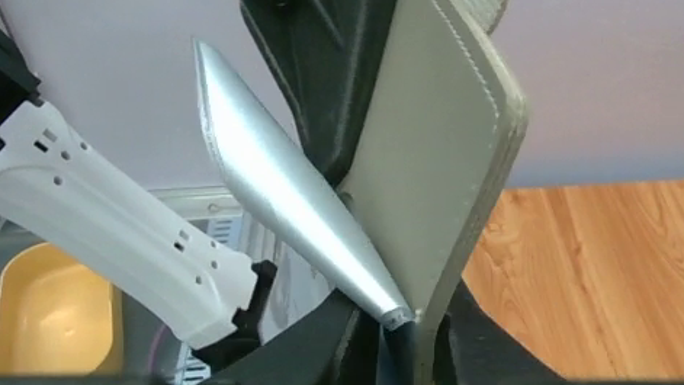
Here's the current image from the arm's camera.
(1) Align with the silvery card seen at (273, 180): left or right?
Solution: Left, as far as I can tell.
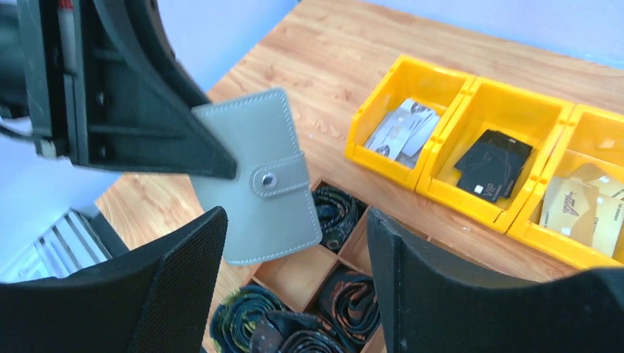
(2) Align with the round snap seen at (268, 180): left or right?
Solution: Left, as far as I can tell.
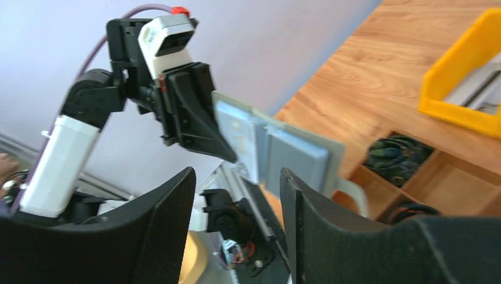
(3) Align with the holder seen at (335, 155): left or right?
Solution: Right, as far as I can tell.
